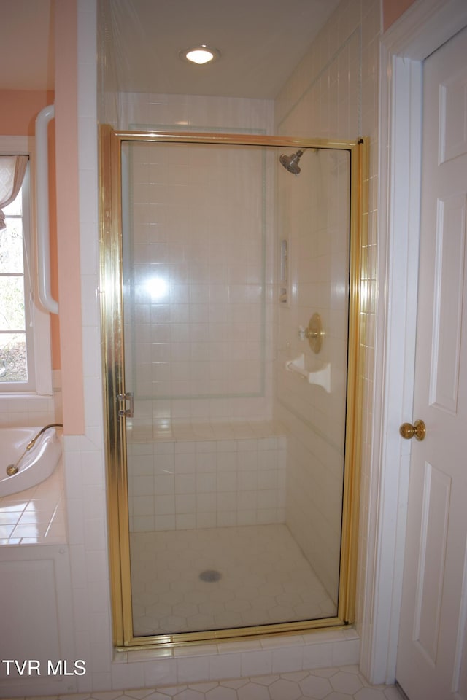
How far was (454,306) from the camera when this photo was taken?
53.0 inches

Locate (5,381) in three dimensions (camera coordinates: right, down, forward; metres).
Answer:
(-1.37, 0.19, 2.92)

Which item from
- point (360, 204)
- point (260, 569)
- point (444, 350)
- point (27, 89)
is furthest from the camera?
point (27, 89)

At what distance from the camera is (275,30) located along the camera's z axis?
2.01 m

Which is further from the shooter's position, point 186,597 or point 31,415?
point 31,415

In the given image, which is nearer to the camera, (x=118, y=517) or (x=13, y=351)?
(x=118, y=517)

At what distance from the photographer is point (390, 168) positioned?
1485 mm

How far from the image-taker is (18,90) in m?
2.69

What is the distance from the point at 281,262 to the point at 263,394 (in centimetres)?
58

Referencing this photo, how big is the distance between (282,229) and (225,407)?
2.68 feet

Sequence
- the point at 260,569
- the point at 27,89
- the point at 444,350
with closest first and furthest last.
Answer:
the point at 444,350 < the point at 260,569 < the point at 27,89

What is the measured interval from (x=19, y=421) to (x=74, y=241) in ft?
5.69

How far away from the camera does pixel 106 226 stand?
1.55 m

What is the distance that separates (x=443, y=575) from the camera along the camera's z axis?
4.63ft

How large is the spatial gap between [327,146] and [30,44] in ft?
4.98

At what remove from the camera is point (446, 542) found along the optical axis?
4.57 feet

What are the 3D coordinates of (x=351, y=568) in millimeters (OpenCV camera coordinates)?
(433, 803, 1784)

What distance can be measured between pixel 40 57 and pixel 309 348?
188cm

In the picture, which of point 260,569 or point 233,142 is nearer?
point 233,142

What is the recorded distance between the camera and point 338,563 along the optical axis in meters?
1.83

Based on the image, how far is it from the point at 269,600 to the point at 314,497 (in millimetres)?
426

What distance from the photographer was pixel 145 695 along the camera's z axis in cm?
162

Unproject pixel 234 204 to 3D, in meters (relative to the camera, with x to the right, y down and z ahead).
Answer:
(0.00, -0.61, 2.05)
